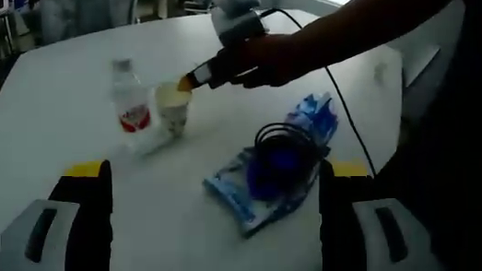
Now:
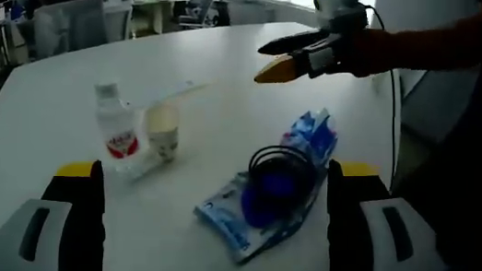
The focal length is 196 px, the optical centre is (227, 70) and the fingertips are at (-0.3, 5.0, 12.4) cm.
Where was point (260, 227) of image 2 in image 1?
[265, 200]
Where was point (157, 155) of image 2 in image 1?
[167, 131]
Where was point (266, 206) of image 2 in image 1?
[271, 181]
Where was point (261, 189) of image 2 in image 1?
[266, 164]
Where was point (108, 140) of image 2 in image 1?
[121, 114]
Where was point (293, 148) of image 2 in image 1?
[297, 127]
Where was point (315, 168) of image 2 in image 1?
[317, 146]
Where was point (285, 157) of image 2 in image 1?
[289, 134]
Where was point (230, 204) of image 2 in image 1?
[237, 177]
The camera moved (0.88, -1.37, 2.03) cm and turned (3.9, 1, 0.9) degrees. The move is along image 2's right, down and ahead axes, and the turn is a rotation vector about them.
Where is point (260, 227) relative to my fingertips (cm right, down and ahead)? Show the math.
In image 1: (265, 200)
Lens distortion: too large to triangulate
Estimated depth ~ 20.8 cm
Right of the camera ~ 4.7 cm
Down from the camera ~ 22.3 cm
Offset = (right, down, depth) - fingertips = (4.7, 22.3, 20.8) - (-0.3, 5.0, 12.4) = (5.0, 17.3, 8.4) cm
Is that point where the fingertips would close? no
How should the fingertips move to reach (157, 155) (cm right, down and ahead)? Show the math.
In image 1: (167, 131)
Lens distortion: too large to triangulate
Estimated depth ~ 30.6 cm
Right of the camera ~ -12.4 cm
Down from the camera ~ 15.0 cm
Offset = (right, down, depth) - fingertips = (-12.4, 15.0, 30.6) - (-0.3, 5.0, 12.4) = (-12.1, 10.0, 18.2) cm
Is that point where the fingertips would close? no
